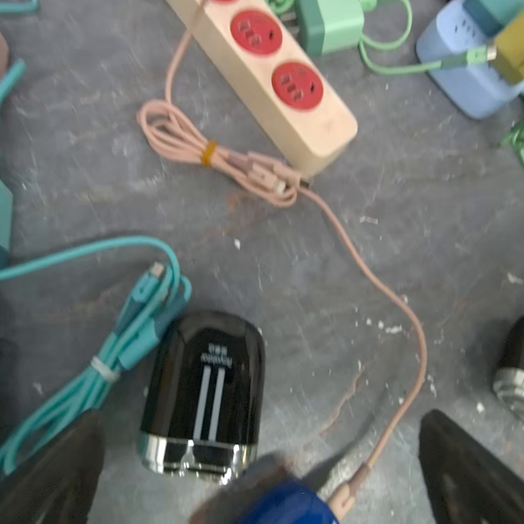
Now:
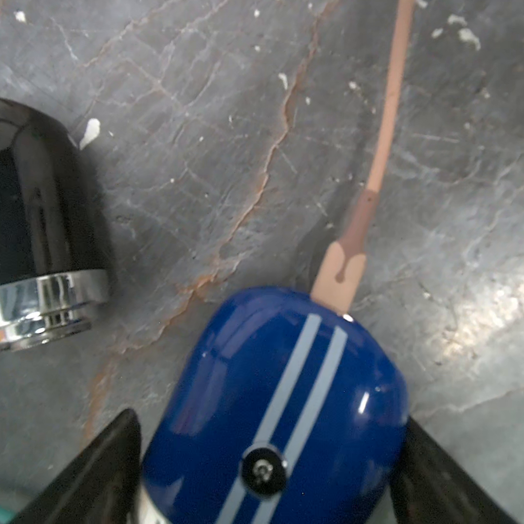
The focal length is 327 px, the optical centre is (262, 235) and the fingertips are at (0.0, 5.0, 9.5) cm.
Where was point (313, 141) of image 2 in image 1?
[364, 404]
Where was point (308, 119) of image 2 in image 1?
[365, 391]
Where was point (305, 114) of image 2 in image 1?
[364, 388]
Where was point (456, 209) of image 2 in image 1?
[413, 471]
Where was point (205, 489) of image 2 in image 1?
out of view
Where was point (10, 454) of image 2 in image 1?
out of view
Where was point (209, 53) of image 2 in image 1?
[330, 330]
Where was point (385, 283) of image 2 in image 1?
[377, 499]
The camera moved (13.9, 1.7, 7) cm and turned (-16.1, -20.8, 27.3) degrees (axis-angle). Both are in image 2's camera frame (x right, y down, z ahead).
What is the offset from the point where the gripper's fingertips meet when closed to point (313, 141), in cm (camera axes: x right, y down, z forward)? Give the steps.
Match in image 1: (364, 404)
Lens distortion: small
Without the rotation = (364, 404) rotated by (16.1, 20.8, -27.3) degrees = (559, 225)
Parallax in x = 559 - 313 = 246 px
Pixels from centre = 559 - 262 = 297 px
Depth = (focal length × move right - pixels from centre × move ahead) / parallax = (327 × 13.9 - 297 × 7) / 246 = (4545.3 - 2079) / 246 = 2466.3 / 246 = 10.0 cm
Right of the camera ≈ 1.6 cm
Down from the camera ≈ -2.7 cm
From the fingertips = (right, down, depth) - fingertips = (1.6, -2.7, 10.0) - (0.0, 5.0, 9.5) = (1.6, -7.7, 0.5) cm
Between the fingers? no
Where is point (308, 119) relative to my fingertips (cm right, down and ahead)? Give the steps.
Match in image 1: (365, 391)
Lens distortion: small
Without the rotation = (365, 391) rotated by (16.1, 20.8, -27.3) degrees = (555, 212)
Parallax in x = 555 - 308 = 247 px
Pixels from centre = 555 - 262 = 293 px
Depth = (focal length × move right - pixels from centre × move ahead) / parallax = (327 × 13.9 - 293 × 7) / 247 = (4545.3 - 2051) / 247 = 2494.3 / 247 = 10.1 cm
Right of the camera ≈ 1.4 cm
Down from the camera ≈ -3.4 cm
From the fingertips = (right, down, depth) - fingertips = (1.4, -3.4, 10.1) - (0.0, 5.0, 9.5) = (1.4, -8.4, 0.6) cm
Between the fingers? no
